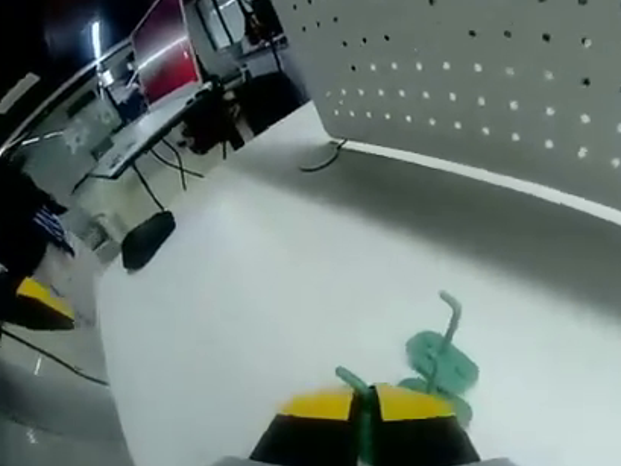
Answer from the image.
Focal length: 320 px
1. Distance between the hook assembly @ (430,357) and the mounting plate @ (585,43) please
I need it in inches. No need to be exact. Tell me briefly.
About 8 inches, straight-line.
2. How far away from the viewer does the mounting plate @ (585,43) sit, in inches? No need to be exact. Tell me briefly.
About 4 inches from the camera.
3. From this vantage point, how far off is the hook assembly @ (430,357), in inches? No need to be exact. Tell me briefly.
Estimated at 6 inches.
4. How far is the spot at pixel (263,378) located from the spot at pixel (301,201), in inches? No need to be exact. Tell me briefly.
About 7 inches apart.
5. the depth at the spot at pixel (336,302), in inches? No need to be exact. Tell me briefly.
Close to 9 inches.
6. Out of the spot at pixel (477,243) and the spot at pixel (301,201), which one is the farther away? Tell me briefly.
The spot at pixel (301,201) lies farther out.
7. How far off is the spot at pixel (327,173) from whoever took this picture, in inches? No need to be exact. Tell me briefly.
It's roughly 14 inches from the lens.
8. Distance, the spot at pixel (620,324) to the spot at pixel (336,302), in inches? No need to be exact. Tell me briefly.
My estimate is 8 inches.
